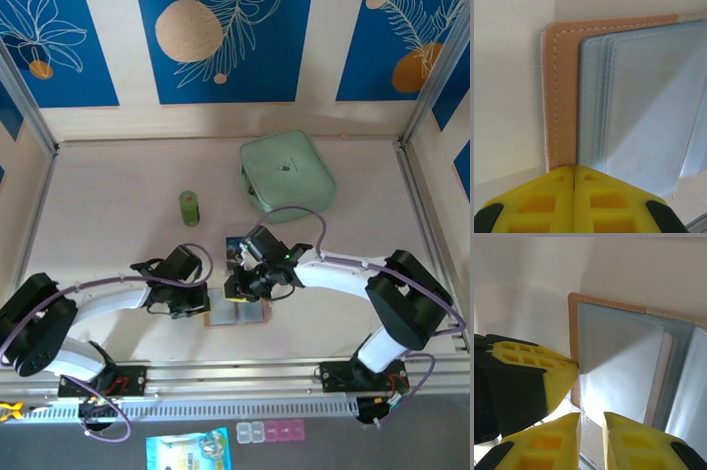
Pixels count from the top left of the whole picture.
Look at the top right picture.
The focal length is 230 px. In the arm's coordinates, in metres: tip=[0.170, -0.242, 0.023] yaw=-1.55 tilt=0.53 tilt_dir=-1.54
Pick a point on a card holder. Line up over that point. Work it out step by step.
Card holder: at (557, 98)
Where the gripper would land: (565, 165)
Gap right in the picture: about -0.004 m
Gap up in the picture: about 0.037 m
Picture right, in the arm's axes = (cos(yaw), sin(yaw)) = (cos(-1.55), sin(-1.55)) = (0.021, -1.000)
Picture up, in the arm's axes = (-sin(yaw), cos(yaw)) = (1.000, 0.021)
Move = gap right * picture right + gap up * picture up = -0.004 * (0.021, -1.000) + 0.037 * (1.000, 0.021) = (0.037, 0.005) m
Target = tip + move = (0.170, -0.242) + (0.037, 0.005) = (0.207, -0.237) m
Length of the move = sqrt(0.037^2 + 0.005^2) = 0.037 m
Already lined up (within 0.02 m)? 0.037 >= 0.02, so no
